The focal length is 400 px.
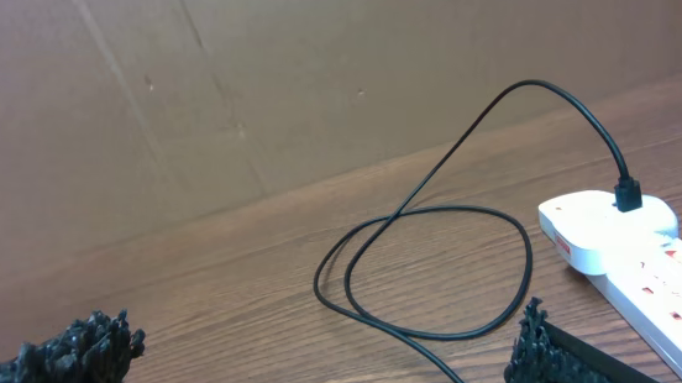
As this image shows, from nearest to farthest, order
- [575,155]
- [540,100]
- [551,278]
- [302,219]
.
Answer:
[551,278]
[575,155]
[302,219]
[540,100]

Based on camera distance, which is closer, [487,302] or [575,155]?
[487,302]

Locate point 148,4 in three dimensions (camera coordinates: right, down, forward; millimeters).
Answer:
(-265, -258, 537)

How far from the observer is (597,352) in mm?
75

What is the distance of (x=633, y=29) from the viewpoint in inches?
21.59

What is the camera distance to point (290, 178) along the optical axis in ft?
2.119

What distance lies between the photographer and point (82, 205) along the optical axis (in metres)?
0.672

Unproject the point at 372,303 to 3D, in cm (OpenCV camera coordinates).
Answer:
(2.8, 10.0, 36.2)

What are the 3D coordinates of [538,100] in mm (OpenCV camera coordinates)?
(284, -131, 589)

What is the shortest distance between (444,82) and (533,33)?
0.130 meters

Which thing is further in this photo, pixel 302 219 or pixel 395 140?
pixel 395 140

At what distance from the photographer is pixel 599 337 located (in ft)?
0.880

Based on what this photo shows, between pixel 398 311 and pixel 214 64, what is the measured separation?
1.419ft

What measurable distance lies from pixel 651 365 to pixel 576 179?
220 mm

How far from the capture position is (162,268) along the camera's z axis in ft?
1.820

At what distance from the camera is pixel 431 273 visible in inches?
14.65

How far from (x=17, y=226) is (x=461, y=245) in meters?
0.758

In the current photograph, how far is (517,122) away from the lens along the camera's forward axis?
586 millimetres

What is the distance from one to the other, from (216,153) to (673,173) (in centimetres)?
56.6

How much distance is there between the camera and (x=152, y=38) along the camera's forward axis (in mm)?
556

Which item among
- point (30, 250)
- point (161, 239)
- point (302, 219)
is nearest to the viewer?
point (302, 219)

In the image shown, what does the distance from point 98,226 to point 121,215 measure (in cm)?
5.3

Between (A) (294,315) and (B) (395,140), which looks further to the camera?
(B) (395,140)
